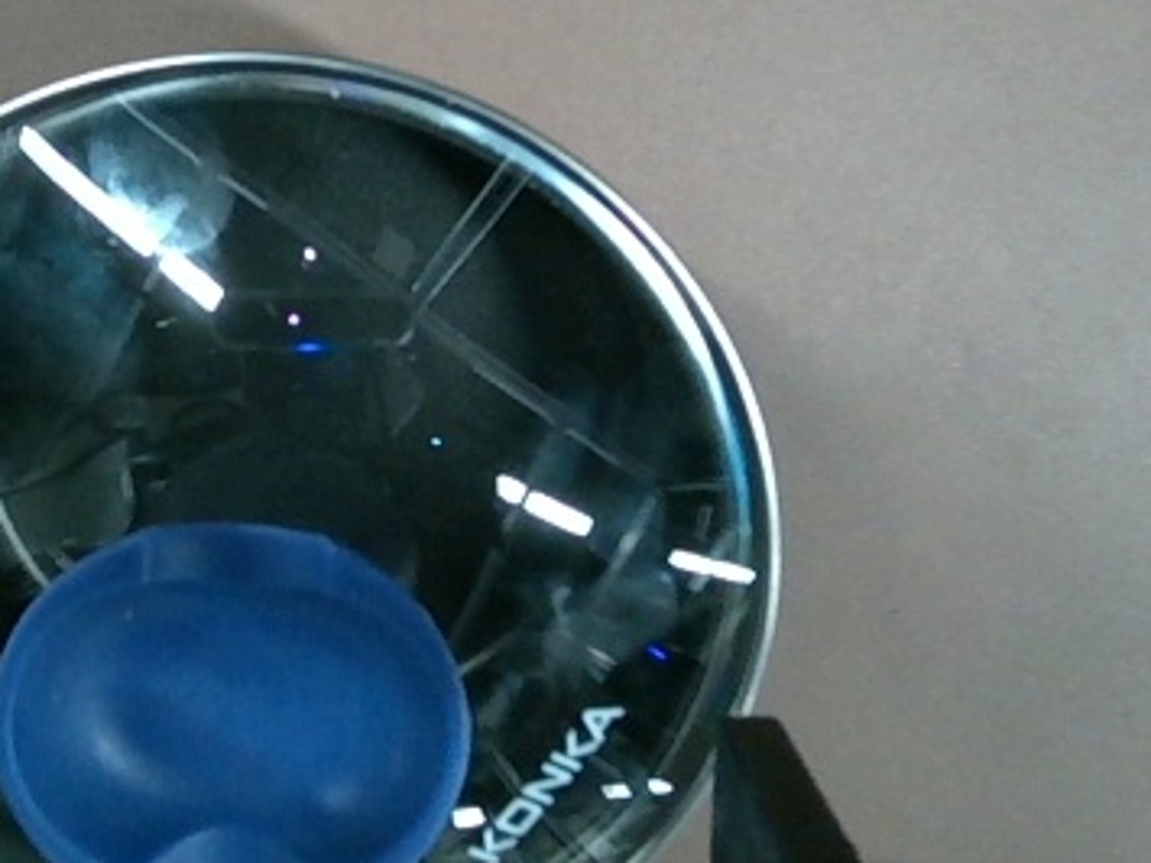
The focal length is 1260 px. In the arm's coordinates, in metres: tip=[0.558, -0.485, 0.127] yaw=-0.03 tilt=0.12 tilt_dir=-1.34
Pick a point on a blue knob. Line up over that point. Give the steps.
Blue knob: pixel (228, 725)
Going straight down, the gripper lands at: (346, 787)
Error right in the picture ≈ -0.014 m
Error up in the picture ≈ 0.011 m
Picture right, in the arm's axes = (cos(yaw), sin(yaw)) = (cos(-0.03), sin(-0.03)) = (1.000, -0.030)
Picture up, in the arm's axes = (-sin(yaw), cos(yaw)) = (0.030, 1.000)
Move = error right × picture right + error up × picture up = -0.014 × (1.000, -0.030) + 0.011 × (0.030, 1.000) = (-0.014, 0.011) m
Goal = tip + move = (0.558, -0.485) + (-0.014, 0.011) = (0.544, -0.474) m
Distance to move = √((-0.014)² + 0.011²) = 0.018 m
Lined up to begin with (within 0.02 m)? 0.018 < 0.02, so yes
